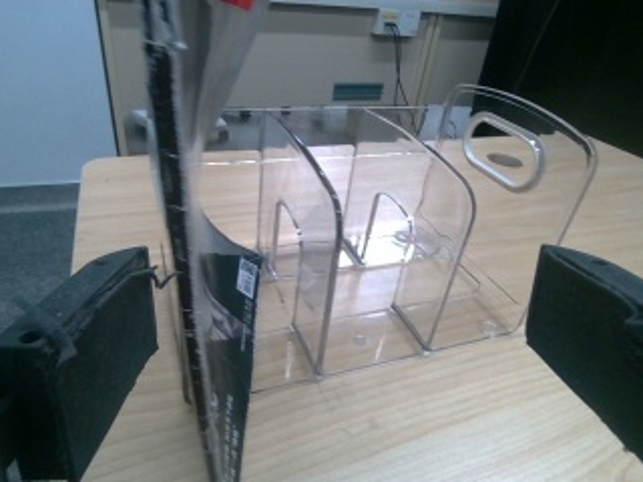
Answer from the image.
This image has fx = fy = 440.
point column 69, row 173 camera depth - 1.46 m.
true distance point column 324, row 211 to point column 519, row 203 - 0.16 m.
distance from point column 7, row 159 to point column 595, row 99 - 2.00 m.
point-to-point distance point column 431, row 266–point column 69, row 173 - 1.53 m.
